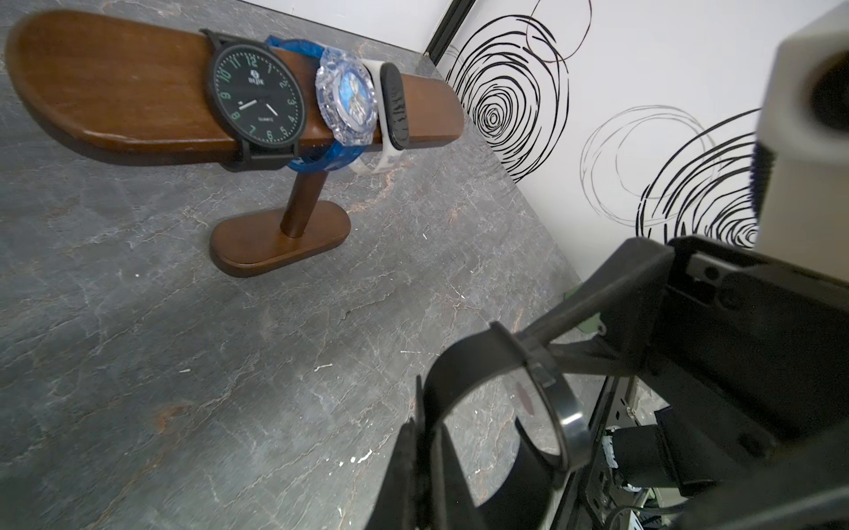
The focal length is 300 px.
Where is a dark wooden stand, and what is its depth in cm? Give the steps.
Position in the image: (258, 241)
Endpoints: (212, 260), (333, 202)
Span in pixels = sqrt((333 - 212)^2 + (260 - 202)^2) = 134 px
Real span ≈ 12.0 cm
Distance from the camera = focal length * real span / span in pixels = 300 * 12.0 / 134 = 26.9 cm
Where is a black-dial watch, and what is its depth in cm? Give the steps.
Position in the image: (254, 98)
Endpoints: (208, 101), (301, 95)
Span in pixels = sqrt((301 - 208)^2 + (101 - 95)^2) = 93 px
Real span ≈ 4.0 cm
Distance from the camera = focal length * real span / span in pixels = 300 * 4.0 / 93 = 12.9 cm
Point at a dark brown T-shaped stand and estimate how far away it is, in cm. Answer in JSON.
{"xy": [107, 78], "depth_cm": 10.2}
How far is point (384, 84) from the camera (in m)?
0.177
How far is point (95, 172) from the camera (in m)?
0.218
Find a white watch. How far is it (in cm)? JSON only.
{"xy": [384, 72], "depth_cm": 17.5}
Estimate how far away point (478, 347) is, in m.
0.089
